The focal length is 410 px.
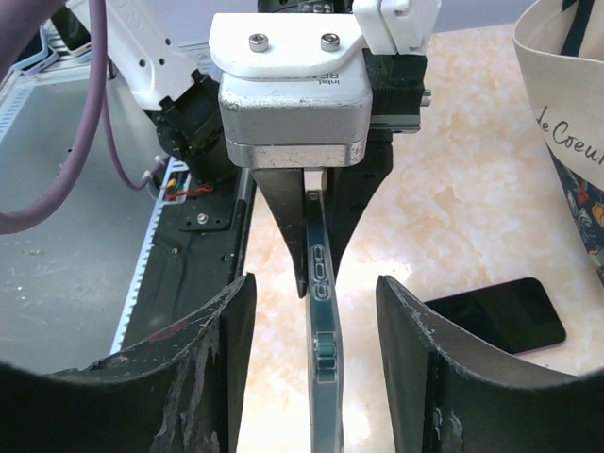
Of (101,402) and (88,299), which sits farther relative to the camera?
(88,299)

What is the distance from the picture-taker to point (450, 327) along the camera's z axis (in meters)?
0.093

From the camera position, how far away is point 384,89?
0.113 metres

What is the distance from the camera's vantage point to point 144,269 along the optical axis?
0.519m

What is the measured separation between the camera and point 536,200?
44.8 centimetres

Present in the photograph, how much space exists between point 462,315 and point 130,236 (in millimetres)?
424

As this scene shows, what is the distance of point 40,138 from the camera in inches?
28.20

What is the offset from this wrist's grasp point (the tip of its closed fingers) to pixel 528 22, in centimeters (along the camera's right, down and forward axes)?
(17.4, -18.4, 16.3)

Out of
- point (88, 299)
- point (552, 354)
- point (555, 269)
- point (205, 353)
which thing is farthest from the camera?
point (88, 299)

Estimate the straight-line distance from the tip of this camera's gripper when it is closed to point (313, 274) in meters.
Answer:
0.029

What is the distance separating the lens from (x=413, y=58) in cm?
11.1

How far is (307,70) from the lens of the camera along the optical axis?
0.109 metres

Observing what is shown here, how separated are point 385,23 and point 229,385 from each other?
101mm

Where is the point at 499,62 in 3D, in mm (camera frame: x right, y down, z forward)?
(288, -239, 575)

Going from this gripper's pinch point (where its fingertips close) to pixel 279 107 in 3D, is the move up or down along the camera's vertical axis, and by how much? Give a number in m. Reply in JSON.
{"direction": "up", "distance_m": 0.053}

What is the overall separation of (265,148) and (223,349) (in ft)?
0.185

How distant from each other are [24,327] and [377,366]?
1.408 ft

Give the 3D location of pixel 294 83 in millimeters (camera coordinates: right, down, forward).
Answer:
(-2, -38, 109)

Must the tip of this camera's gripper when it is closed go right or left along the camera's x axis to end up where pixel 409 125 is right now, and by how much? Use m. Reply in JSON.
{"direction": "right", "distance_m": 0.028}

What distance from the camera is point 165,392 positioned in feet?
0.213

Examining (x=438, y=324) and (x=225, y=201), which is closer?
(x=438, y=324)

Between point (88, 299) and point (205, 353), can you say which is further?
point (88, 299)

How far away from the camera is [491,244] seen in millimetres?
433

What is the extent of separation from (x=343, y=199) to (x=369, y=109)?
87 mm

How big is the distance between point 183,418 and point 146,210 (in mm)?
536

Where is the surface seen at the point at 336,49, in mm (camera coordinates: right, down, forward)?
(10, -49, 112)

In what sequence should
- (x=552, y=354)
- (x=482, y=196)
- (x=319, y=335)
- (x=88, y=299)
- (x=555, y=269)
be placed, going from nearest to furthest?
(x=319, y=335) → (x=552, y=354) → (x=555, y=269) → (x=482, y=196) → (x=88, y=299)
